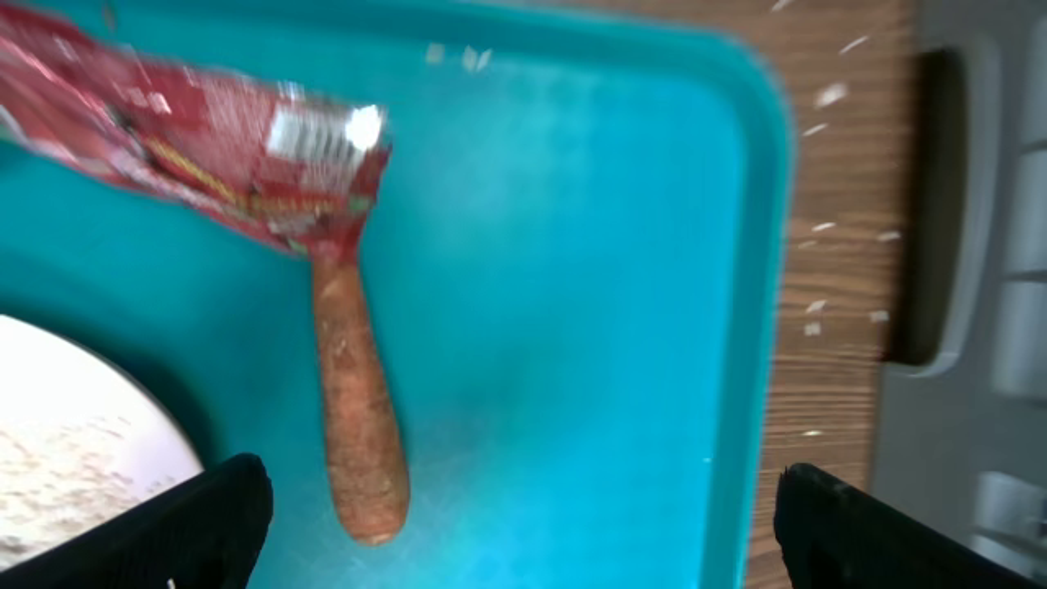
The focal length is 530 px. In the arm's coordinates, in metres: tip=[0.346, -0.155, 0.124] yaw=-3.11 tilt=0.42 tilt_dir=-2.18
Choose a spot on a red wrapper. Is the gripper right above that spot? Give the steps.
Red wrapper: pixel (223, 141)
Going straight down, the gripper lands at: (443, 341)
Offset right in the picture ≈ -0.075 m
Offset up in the picture ≈ 0.074 m
Picture right, in the arm's axes = (cos(yaw), sin(yaw)) = (cos(-3.11), sin(-3.11)) = (-1.000, -0.032)
Picture up, in the arm's axes = (-sin(yaw), cos(yaw)) = (0.032, -1.000)
Move = offset right × picture right + offset up × picture up = -0.075 × (-1.000, -0.032) + 0.074 × (0.032, -1.000) = (0.077, -0.072) m
Goal = tip + move = (0.346, -0.155) + (0.077, -0.072) = (0.423, -0.227) m
Distance to move = √(0.077² + (-0.072)²) = 0.105 m
Lined up (within 0.02 m)? 0.105 ≥ 0.02, so no
